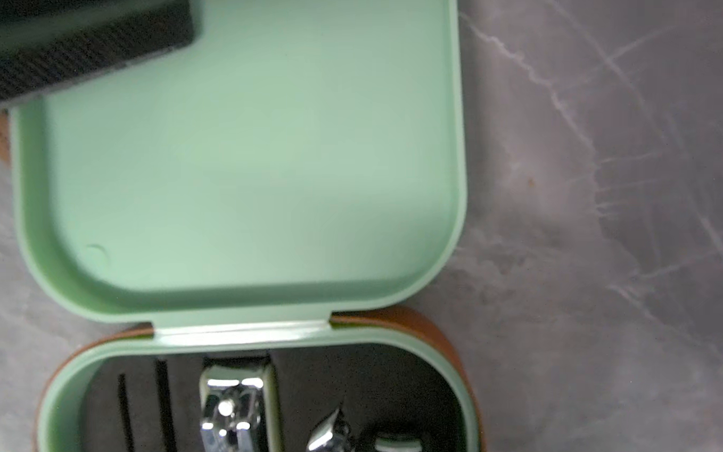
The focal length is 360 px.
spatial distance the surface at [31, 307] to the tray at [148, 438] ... 1.9 in
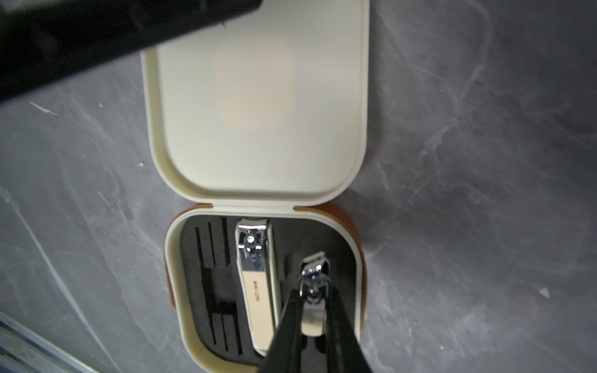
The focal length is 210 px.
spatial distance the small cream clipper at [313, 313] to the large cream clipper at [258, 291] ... 1.6 in
